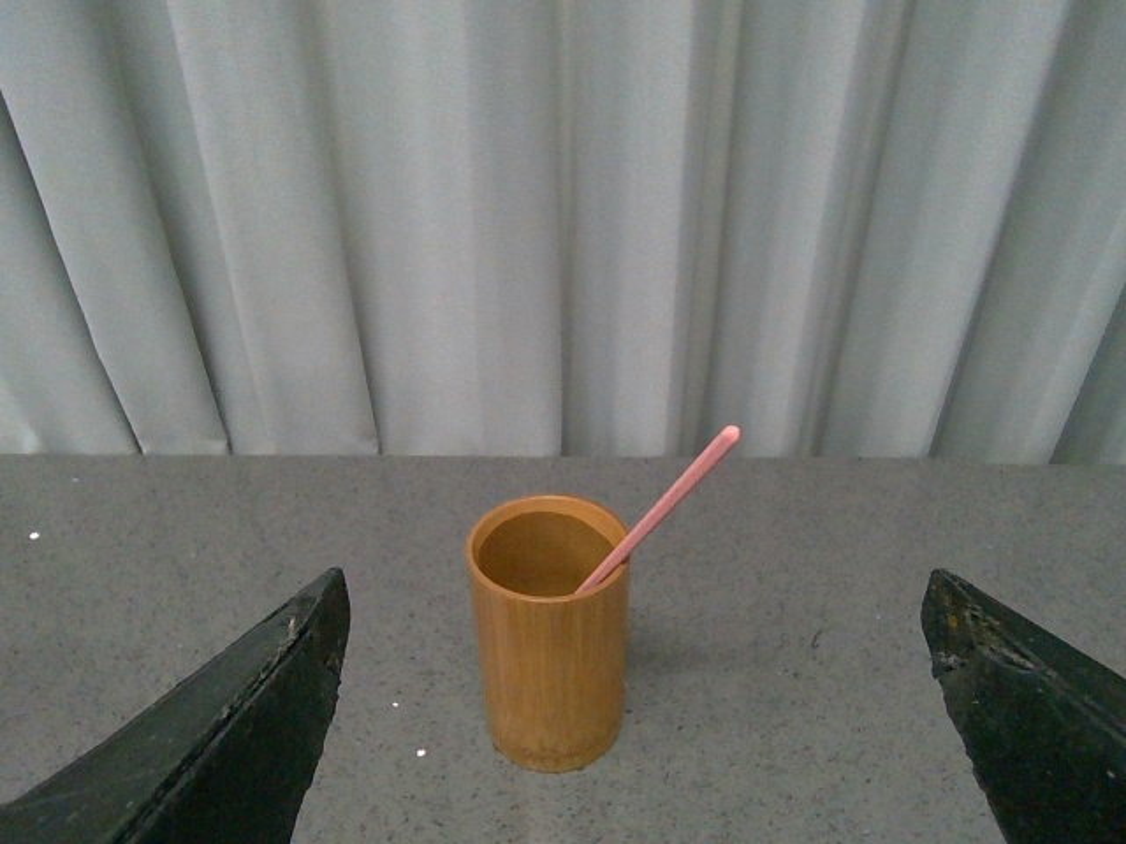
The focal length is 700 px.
What would a ruler say the holder is, lengthwise in millimetres? A rough figure will do. Answer: 148
Does the holder have a width larger than 50 mm? Return a boolean. Answer: true
How much distance separates the camera from the holder in millimetres? A rough figure will do. Answer: 340
How far does the chopstick at [662, 510] sit from the holder at [551, 677] in millimetres? A rough figure will do. Answer: 105
